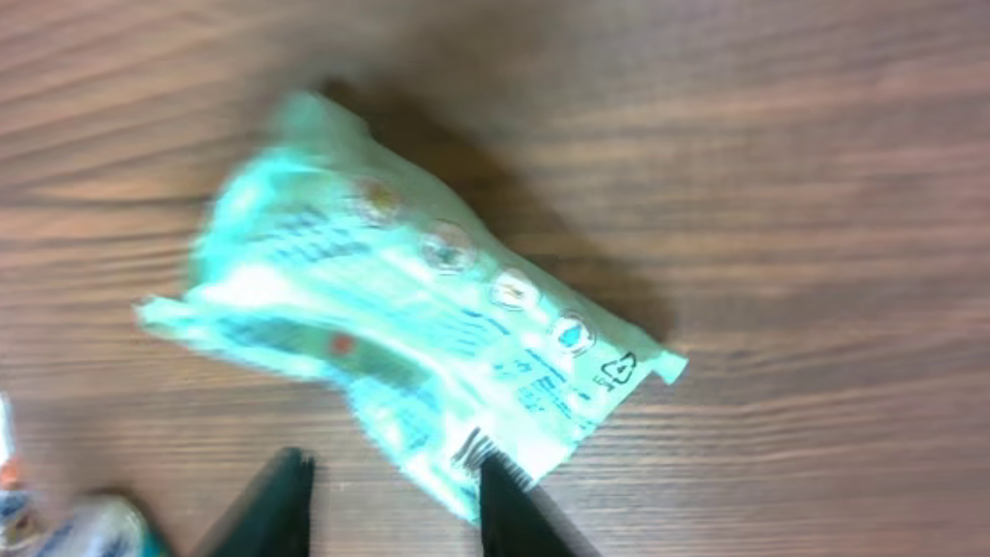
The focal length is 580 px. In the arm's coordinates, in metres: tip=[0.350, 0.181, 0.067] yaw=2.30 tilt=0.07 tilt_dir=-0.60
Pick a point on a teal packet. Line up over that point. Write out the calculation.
Teal packet: at (400, 332)
Where the gripper would land: (425, 330)
Gap right in the picture: about -0.006 m
Gap up in the picture: about -0.001 m
Picture right, in the arm's axes = (cos(yaw), sin(yaw)) = (cos(2.30), sin(2.30)) = (-0.666, 0.746)
Picture up, in the arm's axes = (-sin(yaw), cos(yaw)) = (-0.746, -0.666)
Move = gap right * picture right + gap up * picture up = -0.006 * (-0.666, 0.746) + (-0.001) * (-0.746, -0.666) = (0.005, -0.004) m
Target = tip + move = (0.350, 0.181) + (0.005, -0.004) = (0.355, 0.177) m
Length of the move = sqrt(0.005^2 + (-0.004)^2) = 0.006 m
Lined up to begin with (within 0.02 m)? 0.006 < 0.02, so yes
